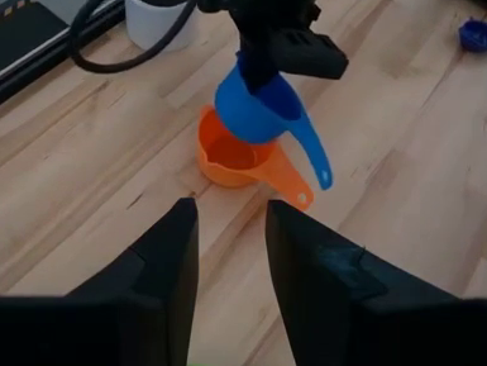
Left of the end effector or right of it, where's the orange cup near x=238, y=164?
Should be right.
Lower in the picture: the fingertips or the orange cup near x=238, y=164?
In the picture, the fingertips appear lower than the orange cup near x=238, y=164.
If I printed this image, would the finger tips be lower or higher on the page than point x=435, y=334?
In the image, the finger tips appear higher than point x=435, y=334.
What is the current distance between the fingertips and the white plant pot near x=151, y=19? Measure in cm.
About 43.4 cm.
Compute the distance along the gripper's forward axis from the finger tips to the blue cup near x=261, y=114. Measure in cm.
24.3 cm in the pointing direction.
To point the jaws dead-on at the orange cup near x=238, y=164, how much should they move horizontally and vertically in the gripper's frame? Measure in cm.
You'd move 2.9 cm to the right and 10.7 cm down.
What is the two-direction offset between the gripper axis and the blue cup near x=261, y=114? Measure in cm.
The in-plane displacement from the gripper axis to the blue cup near x=261, y=114 amounts to 4.1 cm to the right and 3.6 cm down.
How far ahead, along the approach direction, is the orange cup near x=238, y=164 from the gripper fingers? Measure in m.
Around 0.305 m forward.
